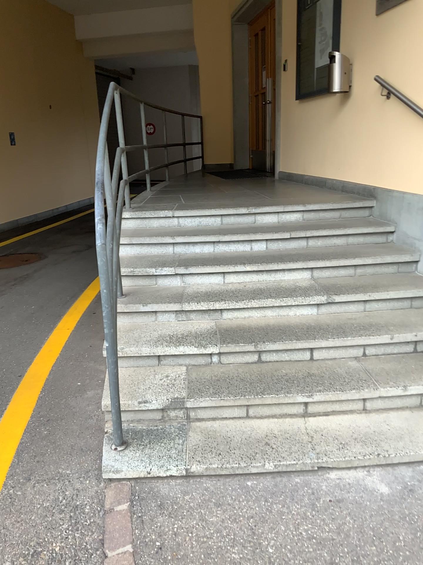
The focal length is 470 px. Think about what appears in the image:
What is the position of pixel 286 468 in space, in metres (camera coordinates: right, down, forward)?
(0.34, 0.85, 2.07)

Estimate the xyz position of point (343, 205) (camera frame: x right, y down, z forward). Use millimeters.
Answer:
(1128, -600, 3965)

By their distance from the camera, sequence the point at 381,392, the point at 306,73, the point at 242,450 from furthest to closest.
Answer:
the point at 306,73, the point at 381,392, the point at 242,450

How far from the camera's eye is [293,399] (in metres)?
2.38

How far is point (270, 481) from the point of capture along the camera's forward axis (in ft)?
6.74

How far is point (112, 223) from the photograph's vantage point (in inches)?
127

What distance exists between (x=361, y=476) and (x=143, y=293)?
65.5 inches

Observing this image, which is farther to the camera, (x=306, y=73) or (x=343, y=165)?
(x=306, y=73)

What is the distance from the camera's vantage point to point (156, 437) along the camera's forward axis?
2.26 m

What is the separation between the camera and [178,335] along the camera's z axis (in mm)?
2754

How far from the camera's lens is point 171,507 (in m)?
1.92

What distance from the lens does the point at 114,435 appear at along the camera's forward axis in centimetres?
217

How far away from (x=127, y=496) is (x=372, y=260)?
2.20m

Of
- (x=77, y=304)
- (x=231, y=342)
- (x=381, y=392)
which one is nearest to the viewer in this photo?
(x=381, y=392)

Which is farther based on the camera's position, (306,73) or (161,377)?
(306,73)

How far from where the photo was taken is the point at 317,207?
155 inches

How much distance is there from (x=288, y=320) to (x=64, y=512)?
5.17 feet

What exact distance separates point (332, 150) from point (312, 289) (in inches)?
77.5

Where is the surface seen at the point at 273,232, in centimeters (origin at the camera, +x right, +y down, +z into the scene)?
(47, -34, 355)

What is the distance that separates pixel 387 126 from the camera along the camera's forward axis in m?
3.51

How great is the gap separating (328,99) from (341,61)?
0.39 metres

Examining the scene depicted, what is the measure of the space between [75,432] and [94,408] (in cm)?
24

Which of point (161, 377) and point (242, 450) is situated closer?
point (242, 450)
